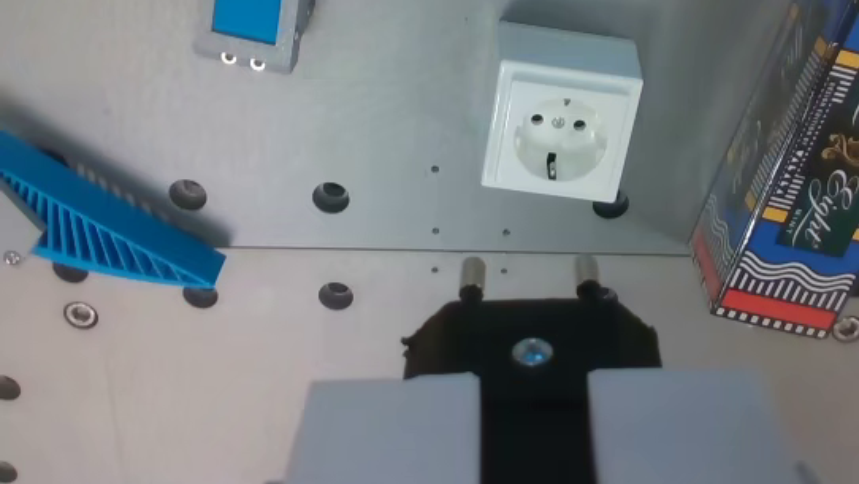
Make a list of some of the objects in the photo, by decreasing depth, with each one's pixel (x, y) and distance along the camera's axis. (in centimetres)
- blue ribbed plastic part: [87, 227]; 44.6 cm
- white power socket: [566, 103]; 40.5 cm

